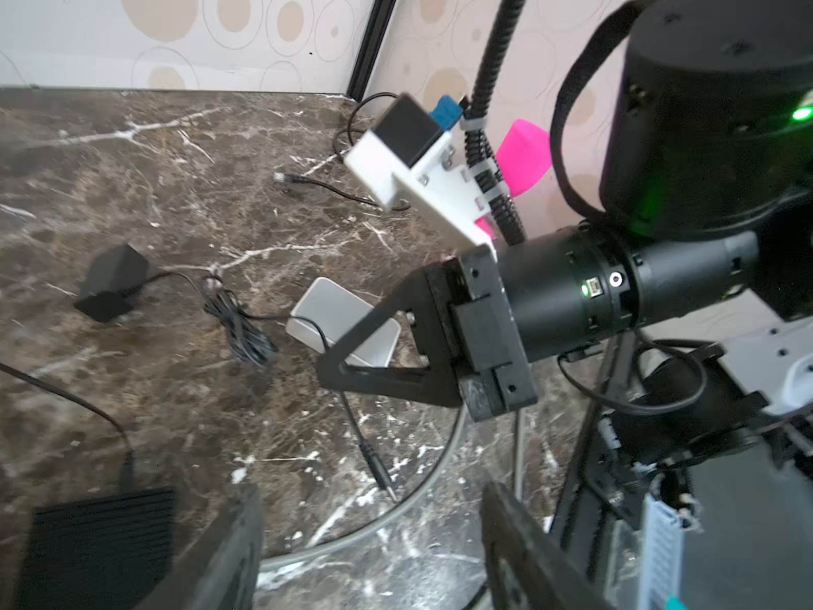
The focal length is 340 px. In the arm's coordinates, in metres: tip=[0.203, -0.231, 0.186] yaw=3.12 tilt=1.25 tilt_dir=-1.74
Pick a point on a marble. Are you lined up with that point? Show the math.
Marble: pixel (28, 178)
Spot straight below the gripper: (252, 589)
Gap right in the image: about -0.272 m
Gap up in the image: about 0.284 m
Image right, in the arm's axes = (cos(yaw), sin(yaw)) = (cos(3.12), sin(3.12)) = (-1.000, 0.022)
Image up, in the arm's axes = (-sin(yaw), cos(yaw)) = (-0.022, -1.000)
Move = gap right * image right + gap up * image up = -0.272 * (-1.000, 0.022) + 0.284 * (-0.022, -1.000) = (0.266, -0.290) m
New position = tip + move = (0.203, -0.231) + (0.266, -0.290) = (0.469, -0.521) m
Length of the move = sqrt(0.266^2 + (-0.290)^2) = 0.394 m
Lined up (within 0.02 m)? 0.394 >= 0.02, so no
